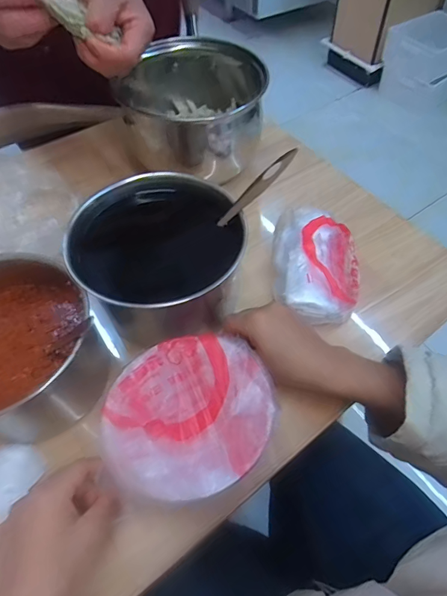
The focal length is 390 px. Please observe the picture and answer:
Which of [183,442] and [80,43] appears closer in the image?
[183,442]

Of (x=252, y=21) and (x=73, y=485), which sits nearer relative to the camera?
(x=73, y=485)

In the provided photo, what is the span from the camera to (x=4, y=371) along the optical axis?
0.369 meters

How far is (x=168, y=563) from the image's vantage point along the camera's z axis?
1.129 ft

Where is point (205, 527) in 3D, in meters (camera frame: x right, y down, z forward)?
(-0.016, 0.211, 0.360)

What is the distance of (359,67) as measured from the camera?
1996mm

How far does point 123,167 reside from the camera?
63.4 centimetres

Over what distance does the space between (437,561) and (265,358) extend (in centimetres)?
20.1

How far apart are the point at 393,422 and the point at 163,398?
206 mm

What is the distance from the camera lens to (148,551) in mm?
344

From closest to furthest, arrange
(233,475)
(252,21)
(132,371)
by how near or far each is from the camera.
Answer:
(233,475) → (132,371) → (252,21)

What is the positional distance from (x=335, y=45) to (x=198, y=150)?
2.051m

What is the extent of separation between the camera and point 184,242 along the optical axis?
1.497 ft

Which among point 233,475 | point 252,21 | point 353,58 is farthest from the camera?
point 252,21

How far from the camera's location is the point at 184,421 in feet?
1.077

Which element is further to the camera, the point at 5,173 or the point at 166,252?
the point at 5,173

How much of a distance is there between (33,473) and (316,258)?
357mm

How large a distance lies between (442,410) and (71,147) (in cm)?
61.8

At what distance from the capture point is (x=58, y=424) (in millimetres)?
416

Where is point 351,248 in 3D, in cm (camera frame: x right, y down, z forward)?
(15.9, -6.1, 47.3)

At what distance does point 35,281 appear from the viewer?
424 millimetres

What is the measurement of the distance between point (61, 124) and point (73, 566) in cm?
73.7

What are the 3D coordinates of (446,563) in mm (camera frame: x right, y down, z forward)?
(138, 164, 229)
